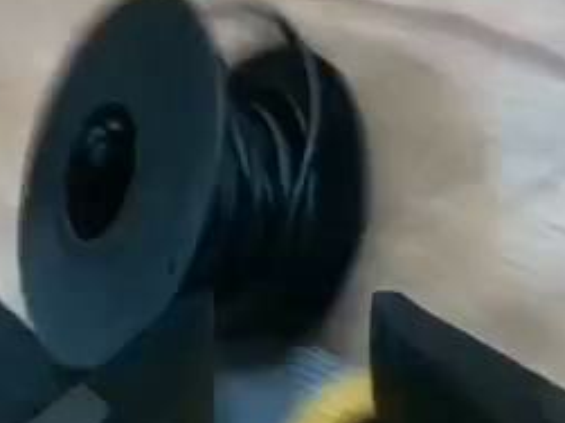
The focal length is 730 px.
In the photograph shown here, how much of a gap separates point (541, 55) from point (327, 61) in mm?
38

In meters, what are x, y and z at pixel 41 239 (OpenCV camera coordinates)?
(-0.048, 0.006, 0.141)

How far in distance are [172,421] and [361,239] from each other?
2.75 inches

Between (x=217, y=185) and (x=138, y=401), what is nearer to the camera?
(x=138, y=401)

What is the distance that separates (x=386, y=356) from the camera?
0.095 meters

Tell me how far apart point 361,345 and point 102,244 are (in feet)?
0.163

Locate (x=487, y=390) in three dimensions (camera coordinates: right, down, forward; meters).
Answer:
(0.020, 0.018, 0.074)

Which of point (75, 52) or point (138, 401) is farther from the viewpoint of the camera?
point (75, 52)

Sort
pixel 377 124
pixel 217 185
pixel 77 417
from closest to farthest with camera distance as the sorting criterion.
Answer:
pixel 77 417, pixel 217 185, pixel 377 124

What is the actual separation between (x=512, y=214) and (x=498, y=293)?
1.2cm

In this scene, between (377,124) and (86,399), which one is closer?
(86,399)

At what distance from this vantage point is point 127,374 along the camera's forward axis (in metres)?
0.076

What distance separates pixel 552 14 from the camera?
11.0 cm

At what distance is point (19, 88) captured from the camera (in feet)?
0.765

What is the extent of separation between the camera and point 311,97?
0.412 feet

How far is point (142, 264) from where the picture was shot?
0.121 meters

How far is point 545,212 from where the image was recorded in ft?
0.364

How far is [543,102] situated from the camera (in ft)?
0.365

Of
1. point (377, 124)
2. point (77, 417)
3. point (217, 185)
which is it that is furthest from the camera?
point (377, 124)

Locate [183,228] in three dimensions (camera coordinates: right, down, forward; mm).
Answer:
(-16, 3, 115)

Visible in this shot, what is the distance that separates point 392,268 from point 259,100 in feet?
0.124

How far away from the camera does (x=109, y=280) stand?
0.414ft

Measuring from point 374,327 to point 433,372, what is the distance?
19 mm
